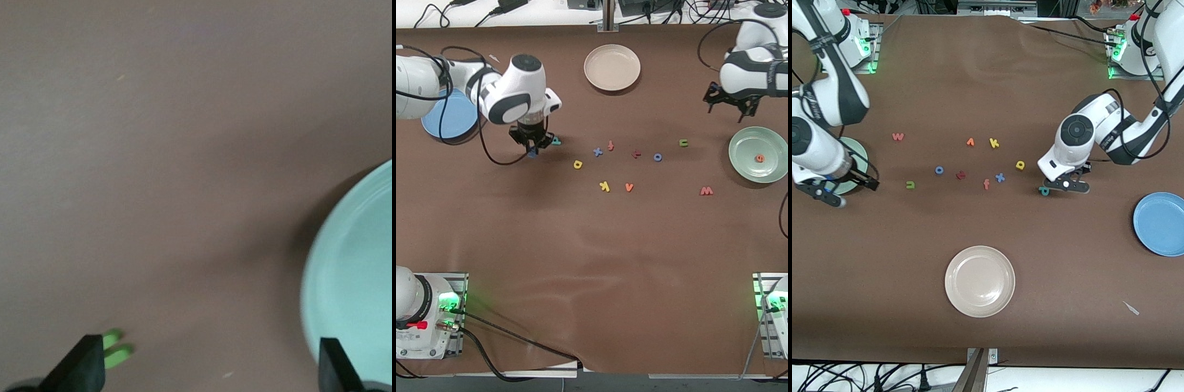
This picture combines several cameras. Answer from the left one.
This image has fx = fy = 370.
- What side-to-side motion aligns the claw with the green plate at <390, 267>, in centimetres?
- 11.9 cm to the right
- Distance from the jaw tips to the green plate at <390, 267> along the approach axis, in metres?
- 0.097 m
